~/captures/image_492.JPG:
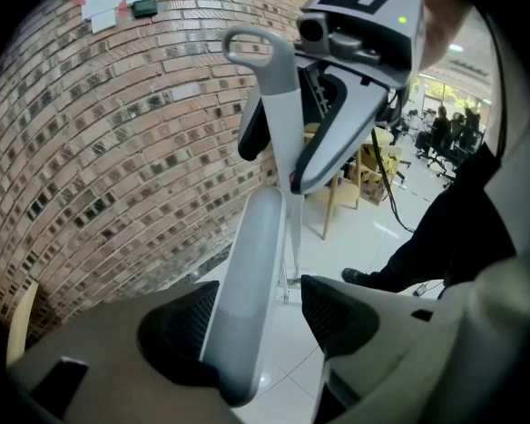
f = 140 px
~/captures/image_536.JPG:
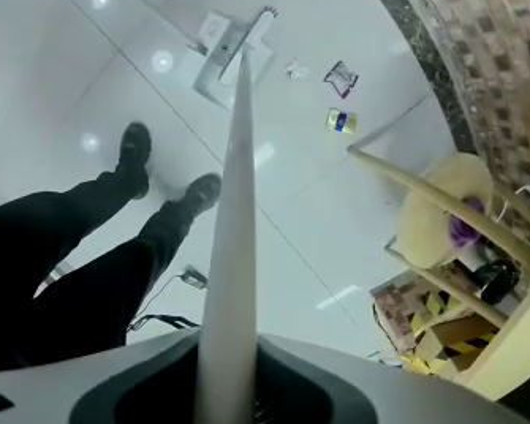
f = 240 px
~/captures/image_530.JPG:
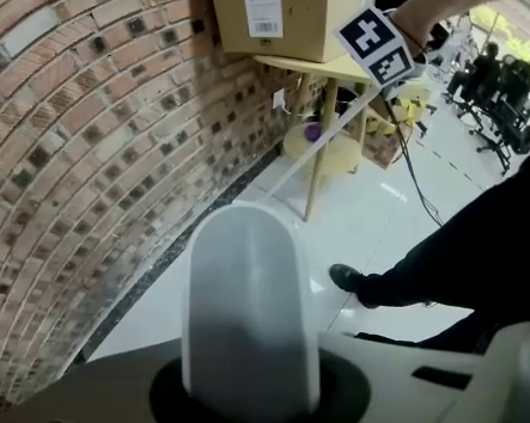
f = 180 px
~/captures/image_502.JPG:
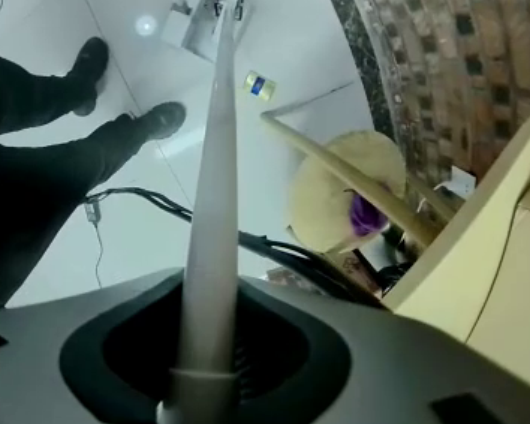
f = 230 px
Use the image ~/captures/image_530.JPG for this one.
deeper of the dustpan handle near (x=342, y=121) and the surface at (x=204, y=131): surface at (x=204, y=131)
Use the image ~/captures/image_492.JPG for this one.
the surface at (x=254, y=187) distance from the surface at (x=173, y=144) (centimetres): 51.7
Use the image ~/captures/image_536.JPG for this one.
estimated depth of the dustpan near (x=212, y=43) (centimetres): 62.9
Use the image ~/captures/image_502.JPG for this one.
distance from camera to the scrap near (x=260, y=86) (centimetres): 68.2
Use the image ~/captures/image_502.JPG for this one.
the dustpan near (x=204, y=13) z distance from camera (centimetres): 51.8
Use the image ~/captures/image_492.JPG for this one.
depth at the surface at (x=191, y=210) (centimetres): 63.5
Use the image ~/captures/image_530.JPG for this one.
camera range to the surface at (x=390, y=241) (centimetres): 86.1
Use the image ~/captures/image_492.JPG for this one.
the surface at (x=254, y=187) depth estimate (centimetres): 85.8
